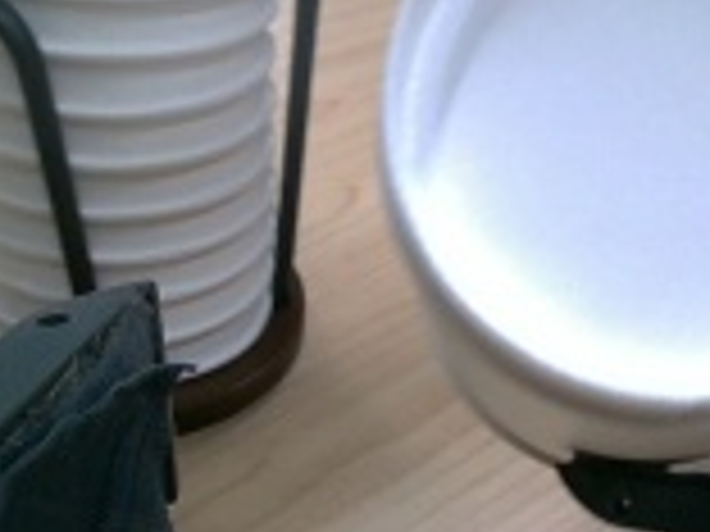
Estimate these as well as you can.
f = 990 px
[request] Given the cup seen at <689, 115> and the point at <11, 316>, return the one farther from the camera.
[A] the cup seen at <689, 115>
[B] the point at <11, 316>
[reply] B
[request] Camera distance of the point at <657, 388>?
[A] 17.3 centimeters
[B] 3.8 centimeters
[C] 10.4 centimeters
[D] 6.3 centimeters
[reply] C
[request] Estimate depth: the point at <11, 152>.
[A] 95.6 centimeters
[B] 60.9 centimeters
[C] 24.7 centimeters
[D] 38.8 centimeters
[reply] C
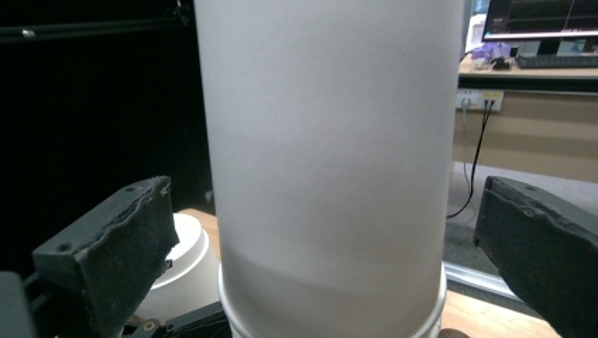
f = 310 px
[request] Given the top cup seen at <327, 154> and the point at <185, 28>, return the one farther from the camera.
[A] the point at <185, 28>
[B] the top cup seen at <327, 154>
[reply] A
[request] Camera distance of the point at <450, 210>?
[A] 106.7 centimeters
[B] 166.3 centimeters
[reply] B
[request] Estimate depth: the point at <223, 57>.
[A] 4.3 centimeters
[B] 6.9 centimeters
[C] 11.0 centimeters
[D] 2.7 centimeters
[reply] B
